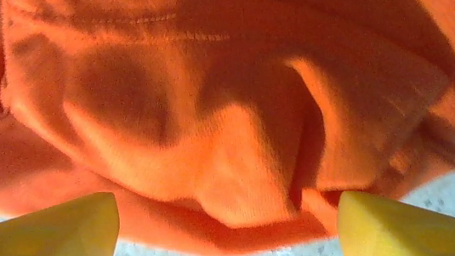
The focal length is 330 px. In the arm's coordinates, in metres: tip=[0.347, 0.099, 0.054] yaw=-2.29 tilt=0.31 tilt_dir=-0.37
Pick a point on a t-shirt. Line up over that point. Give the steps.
T-shirt: at (230, 133)
Going straight down, the gripper lands at: (232, 181)
Gap right in the image ≈ 0.000 m
Gap up in the image ≈ 0.017 m
Image right, in the arm's axes = (cos(yaw), sin(yaw)) = (cos(-2.29), sin(-2.29)) = (-0.659, -0.752)
Image up, in the arm's axes = (-sin(yaw), cos(yaw)) = (0.752, -0.659)
Move = gap right * image right + gap up * image up = 0.000 * (-0.659, -0.752) + 0.017 * (0.752, -0.659) = (0.013, -0.011) m
Target = tip + move = (0.347, 0.099) + (0.013, -0.011) = (0.360, 0.088) m
Distance to move = sqrt(0.013^2 + (-0.011)^2) = 0.017 m
Lined up before the move (within 0.02 m)? 0.017 < 0.02, so yes
